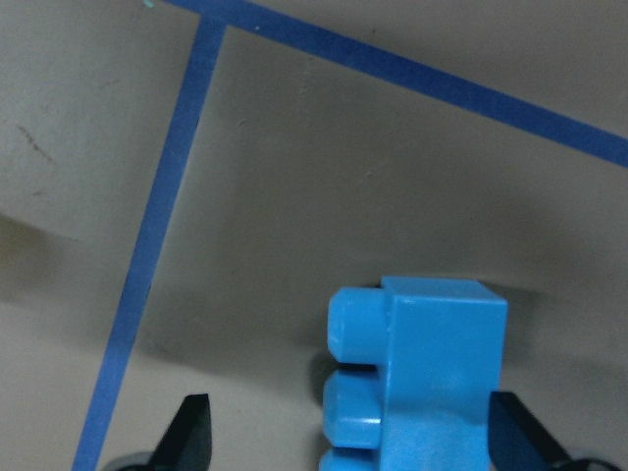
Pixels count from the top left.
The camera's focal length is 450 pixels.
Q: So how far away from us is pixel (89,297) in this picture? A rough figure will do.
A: 18 centimetres
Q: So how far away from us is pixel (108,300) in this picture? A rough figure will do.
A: 18 centimetres
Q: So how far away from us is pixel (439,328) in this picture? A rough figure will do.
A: 15 centimetres
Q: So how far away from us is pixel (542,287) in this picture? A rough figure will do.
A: 18 centimetres
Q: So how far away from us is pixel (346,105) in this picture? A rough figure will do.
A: 17 centimetres
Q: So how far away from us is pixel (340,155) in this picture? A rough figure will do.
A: 17 centimetres
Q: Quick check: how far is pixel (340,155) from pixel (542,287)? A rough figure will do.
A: 10 centimetres
